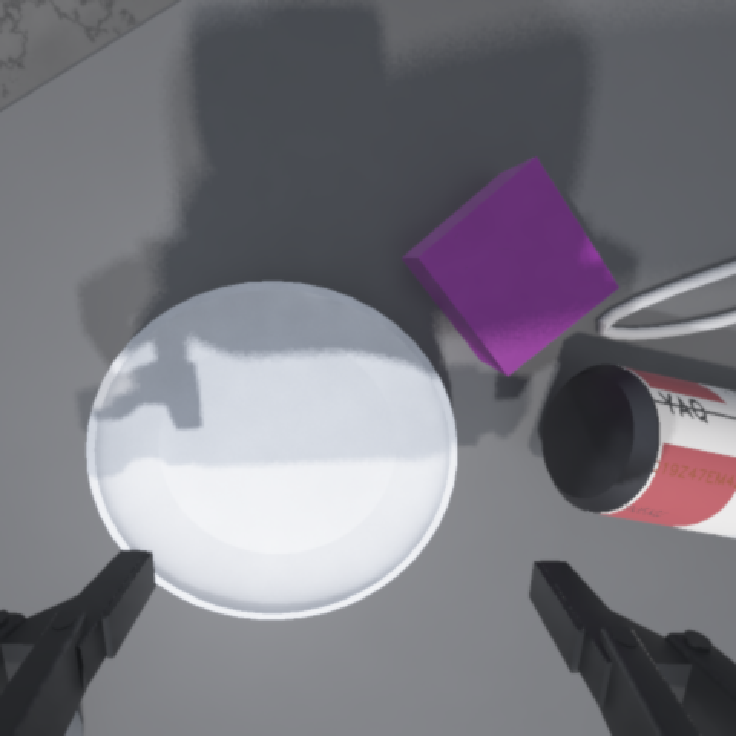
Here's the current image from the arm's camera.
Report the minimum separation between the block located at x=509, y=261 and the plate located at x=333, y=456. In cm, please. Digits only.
1.7
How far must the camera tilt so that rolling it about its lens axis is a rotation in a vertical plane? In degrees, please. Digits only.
74
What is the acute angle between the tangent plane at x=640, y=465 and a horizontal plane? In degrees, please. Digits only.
45
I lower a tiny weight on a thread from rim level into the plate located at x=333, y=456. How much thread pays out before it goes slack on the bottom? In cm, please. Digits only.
1.4
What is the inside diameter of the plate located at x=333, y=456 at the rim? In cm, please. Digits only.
13.0
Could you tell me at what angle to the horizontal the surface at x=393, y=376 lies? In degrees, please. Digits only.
28
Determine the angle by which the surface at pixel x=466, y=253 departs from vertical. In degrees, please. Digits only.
90
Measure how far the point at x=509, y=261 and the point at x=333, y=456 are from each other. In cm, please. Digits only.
9.7
